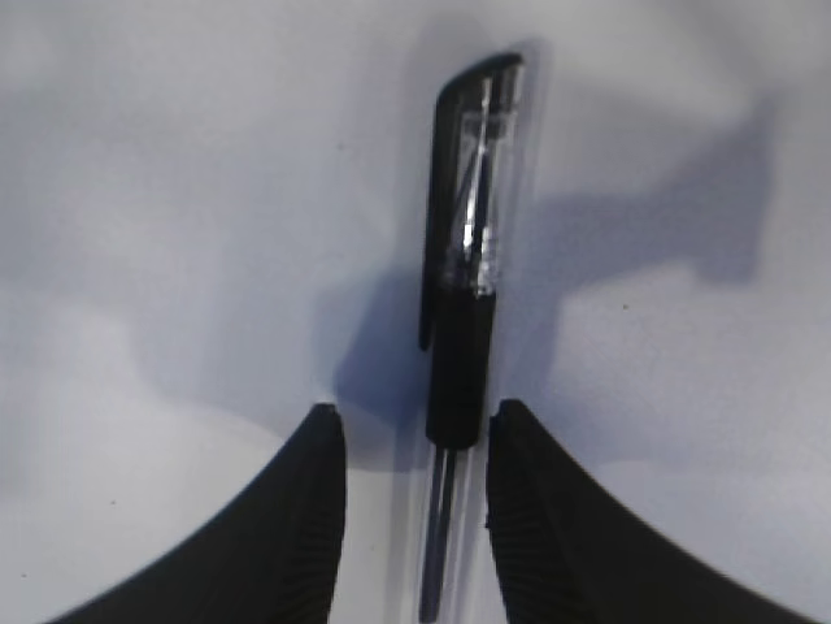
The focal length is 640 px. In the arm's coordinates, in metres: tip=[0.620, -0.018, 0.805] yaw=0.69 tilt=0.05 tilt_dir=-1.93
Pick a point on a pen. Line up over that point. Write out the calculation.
Pen: pixel (477, 103)
Spot straight below the gripper: (412, 406)
Error right in the image ≈ 0.010 m
Error up in the image ≈ 0.058 m
Image right, in the arm's axes = (cos(yaw), sin(yaw)) = (cos(0.69), sin(0.69)) = (0.771, 0.637)
Image up, in the arm's axes = (-sin(yaw), cos(yaw)) = (-0.637, 0.771)
Move = error right * image right + error up * image up = 0.010 * (0.771, 0.637) + 0.058 * (-0.637, 0.771) = (-0.029, 0.051) m
Target = tip + move = (0.620, -0.018) + (-0.029, 0.051) = (0.591, 0.033) m
Distance to move = sqrt((-0.029)^2 + 0.051^2) = 0.059 m
Lined up before the move (within 0.02 m)? 0.059 >= 0.02, so no
